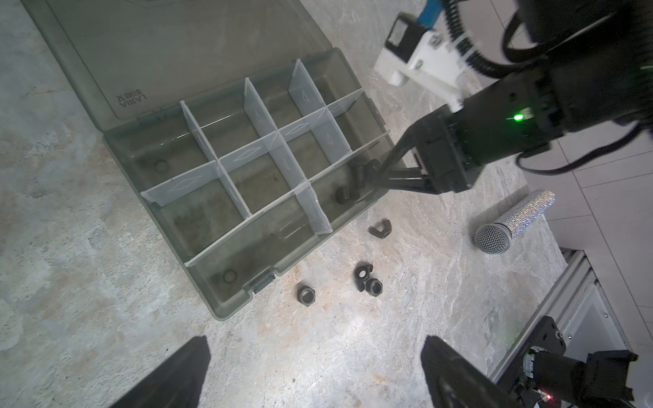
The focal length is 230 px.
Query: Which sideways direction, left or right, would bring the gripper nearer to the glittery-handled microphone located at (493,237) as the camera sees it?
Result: right
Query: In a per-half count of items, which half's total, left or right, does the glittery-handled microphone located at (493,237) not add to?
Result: left
